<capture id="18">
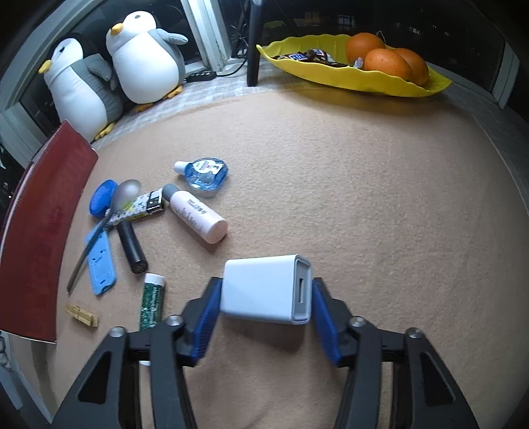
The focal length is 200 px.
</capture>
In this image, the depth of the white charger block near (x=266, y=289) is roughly 10 centimeters.
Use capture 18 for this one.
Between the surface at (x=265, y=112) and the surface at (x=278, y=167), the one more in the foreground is the surface at (x=278, y=167).
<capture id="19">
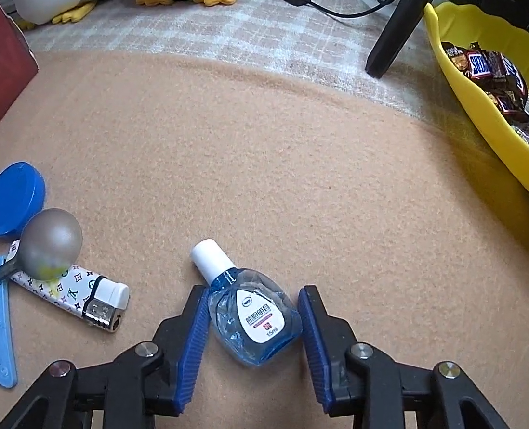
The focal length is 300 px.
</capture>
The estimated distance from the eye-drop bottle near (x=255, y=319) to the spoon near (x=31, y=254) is 12 centimeters.
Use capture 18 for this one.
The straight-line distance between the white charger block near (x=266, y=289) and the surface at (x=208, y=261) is 6 centimeters.
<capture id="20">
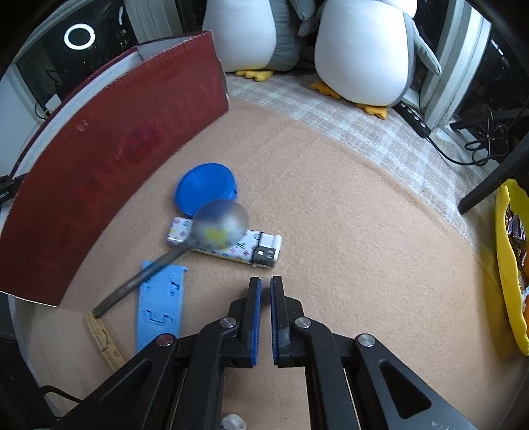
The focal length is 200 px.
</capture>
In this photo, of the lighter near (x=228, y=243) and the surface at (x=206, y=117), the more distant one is the surface at (x=206, y=117).
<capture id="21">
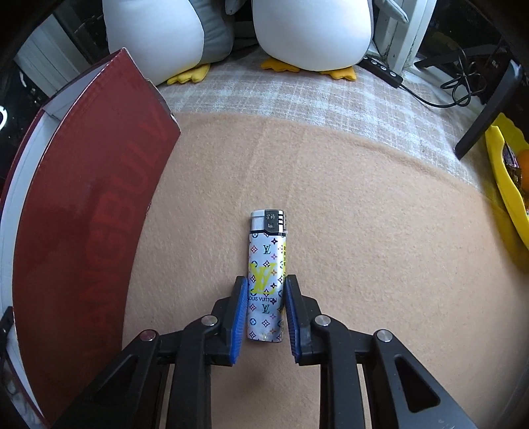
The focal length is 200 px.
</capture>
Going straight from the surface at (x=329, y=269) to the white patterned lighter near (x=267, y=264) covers 4 centimeters.
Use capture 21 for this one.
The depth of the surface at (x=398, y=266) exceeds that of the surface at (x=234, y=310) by 4 centimeters.
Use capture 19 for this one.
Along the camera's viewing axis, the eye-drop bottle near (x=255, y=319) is 11 centimeters out.
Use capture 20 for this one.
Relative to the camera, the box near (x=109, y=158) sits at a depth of 12 centimeters.
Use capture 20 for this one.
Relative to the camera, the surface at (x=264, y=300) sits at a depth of 13 centimeters.
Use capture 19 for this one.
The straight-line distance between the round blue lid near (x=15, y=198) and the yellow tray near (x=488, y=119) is 27 centimeters.
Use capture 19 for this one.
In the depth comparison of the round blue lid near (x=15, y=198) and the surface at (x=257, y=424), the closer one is the surface at (x=257, y=424).
